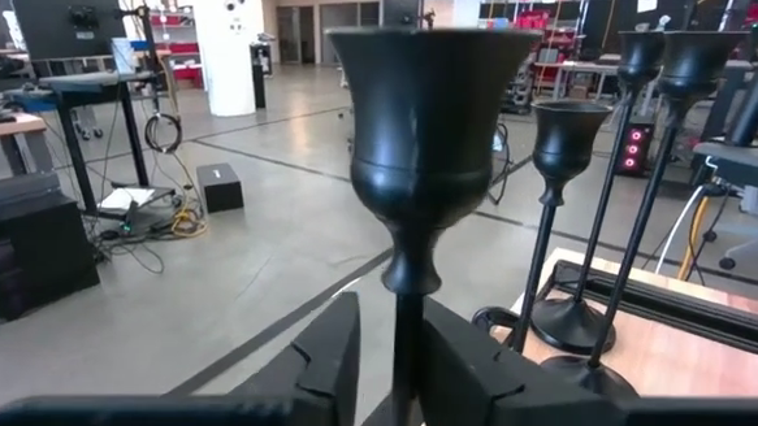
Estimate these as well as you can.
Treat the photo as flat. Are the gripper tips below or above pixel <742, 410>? above
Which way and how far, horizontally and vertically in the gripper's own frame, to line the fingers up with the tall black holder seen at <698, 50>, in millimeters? 153mm to the right, then 71mm up
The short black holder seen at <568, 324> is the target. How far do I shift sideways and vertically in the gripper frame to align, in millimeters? 173mm to the right, then 131mm down
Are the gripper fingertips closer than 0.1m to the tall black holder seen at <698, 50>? no
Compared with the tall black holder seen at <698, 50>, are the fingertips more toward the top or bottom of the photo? bottom
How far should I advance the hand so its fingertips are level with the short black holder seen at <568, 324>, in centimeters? 20.4cm
